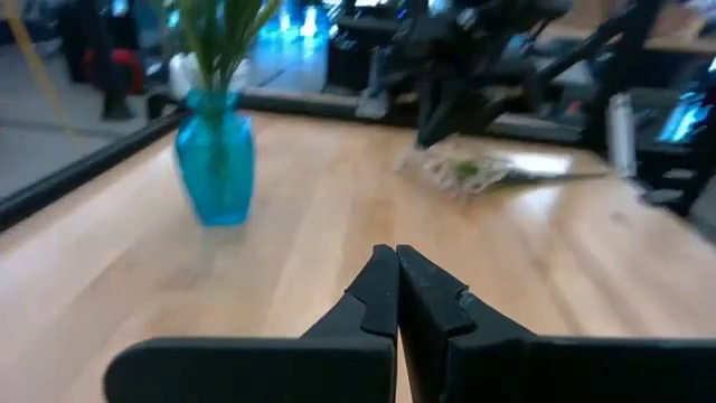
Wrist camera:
Q: How far is the spot at pixel x=271, y=289 from where the picture was taken (inches)?
A: Approximately 11.5 inches.
Q: Is it more than 40 inches from the camera to the spot at pixel x=24, y=166? Write 1 for yes and 0 for no.
A: 1
Q: Range to the spot at pixel x=46, y=57 (inches)?
A: Approximately 144.7 inches.
